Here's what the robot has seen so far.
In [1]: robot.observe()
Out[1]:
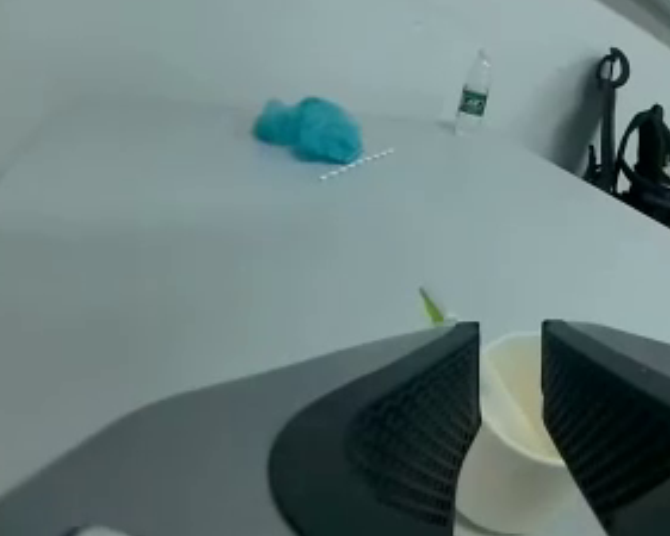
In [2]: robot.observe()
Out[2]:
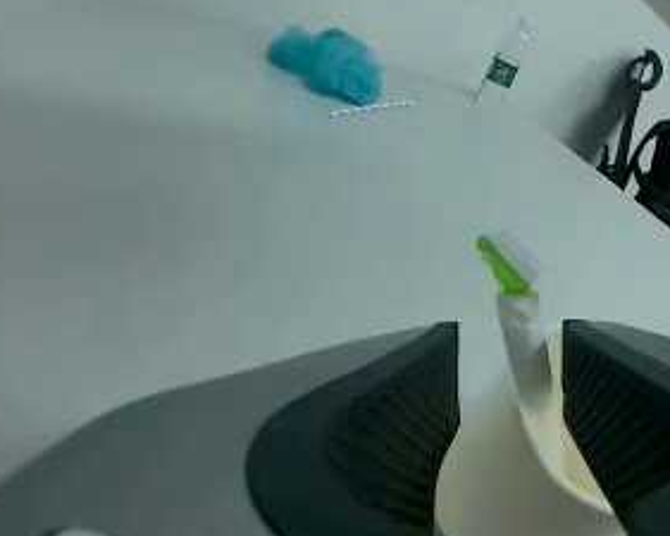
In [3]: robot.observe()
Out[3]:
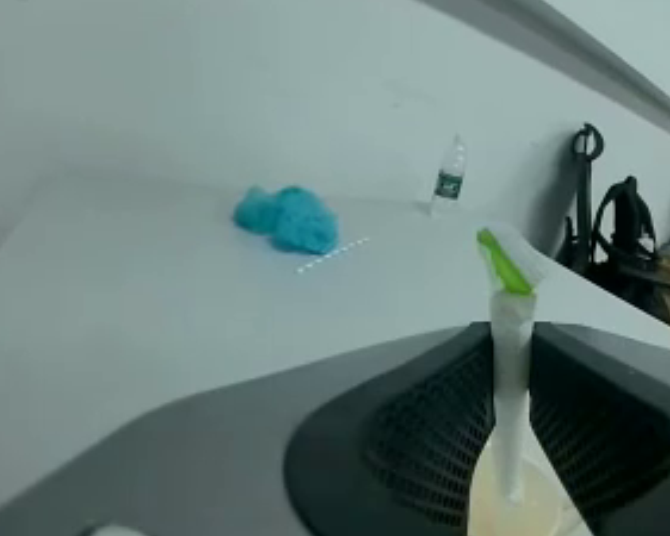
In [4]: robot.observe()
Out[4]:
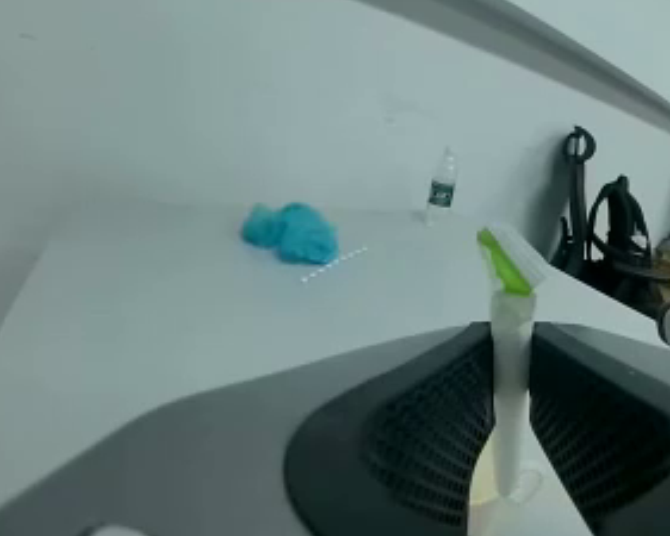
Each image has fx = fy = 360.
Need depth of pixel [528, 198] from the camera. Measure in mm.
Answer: 1403 mm
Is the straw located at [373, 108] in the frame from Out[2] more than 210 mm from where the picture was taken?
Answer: yes
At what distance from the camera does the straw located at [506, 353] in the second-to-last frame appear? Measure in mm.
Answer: 100 mm
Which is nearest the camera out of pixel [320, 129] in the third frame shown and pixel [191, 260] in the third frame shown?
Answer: pixel [191, 260] in the third frame shown
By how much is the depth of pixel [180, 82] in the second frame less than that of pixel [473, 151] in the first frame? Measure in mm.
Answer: 313 mm
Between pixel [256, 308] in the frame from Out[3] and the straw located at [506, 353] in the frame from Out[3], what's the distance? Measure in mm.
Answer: 417 mm
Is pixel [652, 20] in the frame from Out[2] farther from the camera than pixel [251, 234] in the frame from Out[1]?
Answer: yes
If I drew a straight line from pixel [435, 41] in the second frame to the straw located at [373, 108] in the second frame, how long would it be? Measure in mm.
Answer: 524 mm
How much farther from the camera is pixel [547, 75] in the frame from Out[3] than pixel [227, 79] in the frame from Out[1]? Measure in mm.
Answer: 241 mm
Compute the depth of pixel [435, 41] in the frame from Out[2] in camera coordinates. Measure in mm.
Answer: 817 mm
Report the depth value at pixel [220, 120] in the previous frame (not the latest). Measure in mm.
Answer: 874 mm
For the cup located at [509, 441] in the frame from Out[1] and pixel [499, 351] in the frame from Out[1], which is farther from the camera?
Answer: pixel [499, 351] in the frame from Out[1]
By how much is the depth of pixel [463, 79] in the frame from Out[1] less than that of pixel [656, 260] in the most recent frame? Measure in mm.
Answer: 1298 mm
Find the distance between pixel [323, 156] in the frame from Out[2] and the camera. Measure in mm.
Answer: 369 mm
